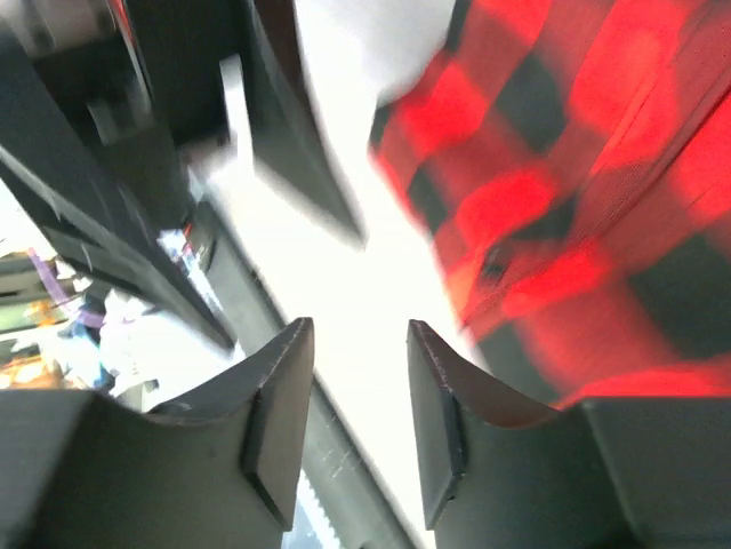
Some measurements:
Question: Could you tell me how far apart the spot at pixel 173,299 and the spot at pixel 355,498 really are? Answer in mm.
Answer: 328 millimetres.

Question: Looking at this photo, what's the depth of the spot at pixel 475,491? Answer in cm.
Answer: 6.0 centimetres.

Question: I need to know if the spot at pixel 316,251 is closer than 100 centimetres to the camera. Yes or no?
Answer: Yes.

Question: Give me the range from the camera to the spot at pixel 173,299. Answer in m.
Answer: 0.153 metres.

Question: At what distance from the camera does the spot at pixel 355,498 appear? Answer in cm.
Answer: 40.9 centimetres.

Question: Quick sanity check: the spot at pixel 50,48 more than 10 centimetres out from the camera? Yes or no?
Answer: Yes.

